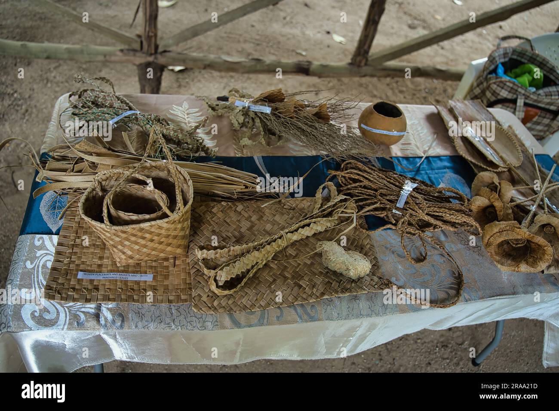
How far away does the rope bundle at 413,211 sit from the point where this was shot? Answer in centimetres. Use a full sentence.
From the viewpoint of this photo, the rope bundle at 413,211 is 123.0 cm away.
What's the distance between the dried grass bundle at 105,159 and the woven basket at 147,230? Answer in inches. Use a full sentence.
The woven basket at 147,230 lies at a distance from the dried grass bundle at 105,159 of about 9.9 in.
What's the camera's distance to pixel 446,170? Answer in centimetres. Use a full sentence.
The z-distance from the camera to pixel 446,170 is 143.2 cm.
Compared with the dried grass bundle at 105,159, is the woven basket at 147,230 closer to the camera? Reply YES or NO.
YES.
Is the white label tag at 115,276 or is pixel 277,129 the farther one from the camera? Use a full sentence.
Of the white label tag at 115,276 and pixel 277,129, the more remote from the camera is pixel 277,129.
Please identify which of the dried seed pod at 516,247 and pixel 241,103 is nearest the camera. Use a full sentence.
Between the dried seed pod at 516,247 and pixel 241,103, the lens is nearest to the dried seed pod at 516,247.
